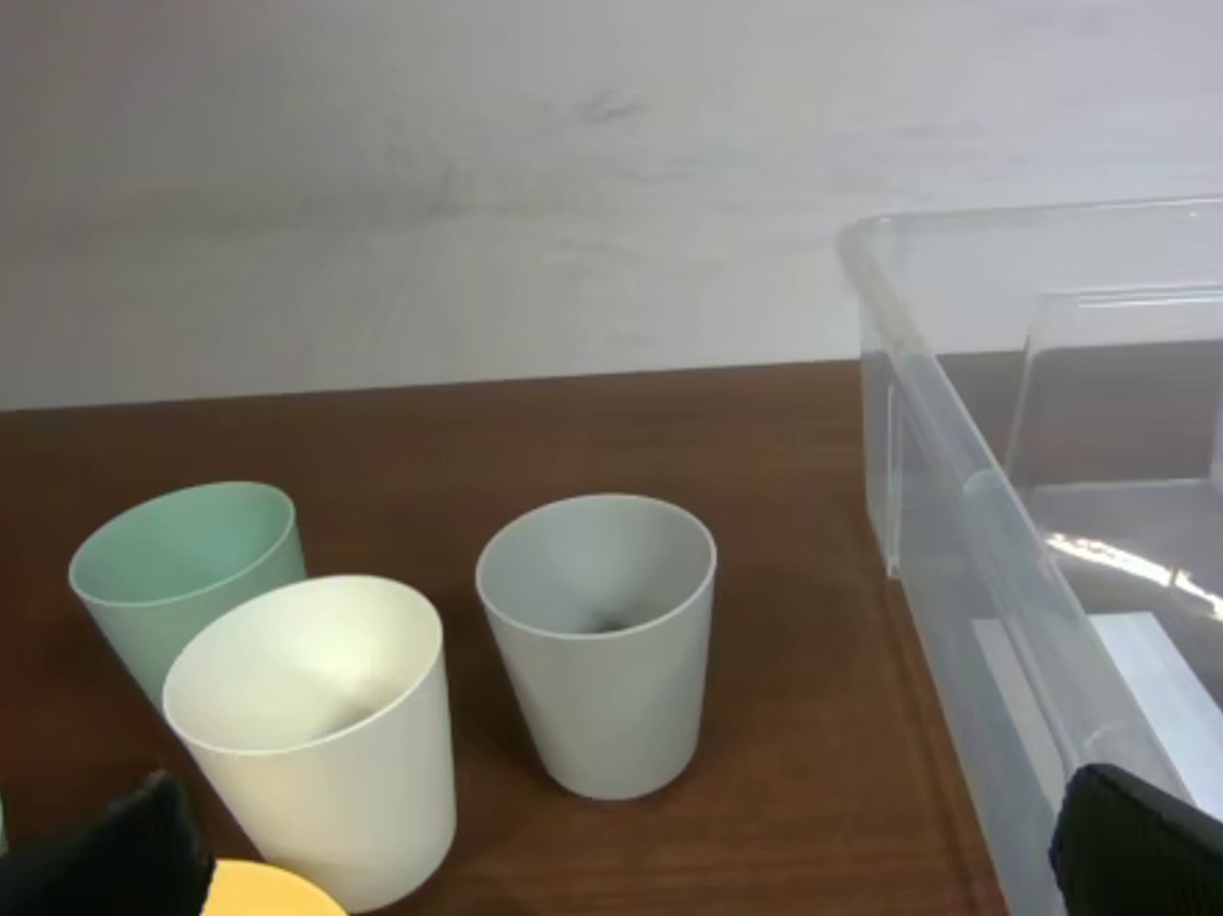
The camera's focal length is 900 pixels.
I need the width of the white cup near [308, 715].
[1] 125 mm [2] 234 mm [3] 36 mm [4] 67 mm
[4] 67 mm
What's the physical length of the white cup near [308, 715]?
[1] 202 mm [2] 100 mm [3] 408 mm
[2] 100 mm
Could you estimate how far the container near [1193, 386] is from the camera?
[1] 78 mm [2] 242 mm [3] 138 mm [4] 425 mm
[4] 425 mm
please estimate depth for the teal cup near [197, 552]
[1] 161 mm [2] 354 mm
[2] 354 mm
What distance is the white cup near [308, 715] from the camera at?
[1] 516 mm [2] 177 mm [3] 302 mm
[3] 302 mm
